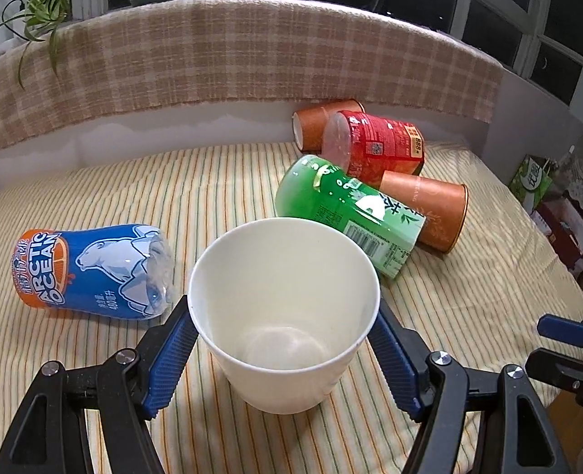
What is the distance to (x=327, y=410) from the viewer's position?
0.157m

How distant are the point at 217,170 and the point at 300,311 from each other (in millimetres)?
217

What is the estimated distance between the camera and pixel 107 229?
0.156 m

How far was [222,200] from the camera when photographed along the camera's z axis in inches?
10.86

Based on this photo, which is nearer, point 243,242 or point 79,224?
point 243,242

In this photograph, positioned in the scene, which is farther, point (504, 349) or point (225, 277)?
point (504, 349)

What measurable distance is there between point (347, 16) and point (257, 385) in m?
0.370

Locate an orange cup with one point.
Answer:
(429, 215)

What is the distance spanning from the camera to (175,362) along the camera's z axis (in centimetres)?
8.5

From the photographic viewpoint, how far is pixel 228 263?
0.407ft

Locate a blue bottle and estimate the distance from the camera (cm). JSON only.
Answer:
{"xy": [94, 271], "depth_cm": 13.7}

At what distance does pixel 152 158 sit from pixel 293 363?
0.984 feet

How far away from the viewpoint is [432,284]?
0.234 m

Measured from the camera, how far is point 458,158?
15.65 inches

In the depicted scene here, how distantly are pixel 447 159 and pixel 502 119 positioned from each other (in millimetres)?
260

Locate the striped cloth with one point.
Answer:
[53,351]

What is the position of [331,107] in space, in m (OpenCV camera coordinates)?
(0.051, -0.164, 0.325)

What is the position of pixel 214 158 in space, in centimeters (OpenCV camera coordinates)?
(-9.4, -9.6, 32.4)

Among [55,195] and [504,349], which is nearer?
[504,349]

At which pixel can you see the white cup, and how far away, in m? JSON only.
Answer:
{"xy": [284, 305], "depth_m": 0.151}

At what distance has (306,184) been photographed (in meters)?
0.215

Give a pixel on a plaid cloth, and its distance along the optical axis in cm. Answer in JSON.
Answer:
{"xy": [212, 65], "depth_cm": 27.0}

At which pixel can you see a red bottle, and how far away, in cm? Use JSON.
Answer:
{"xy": [375, 147], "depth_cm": 25.5}
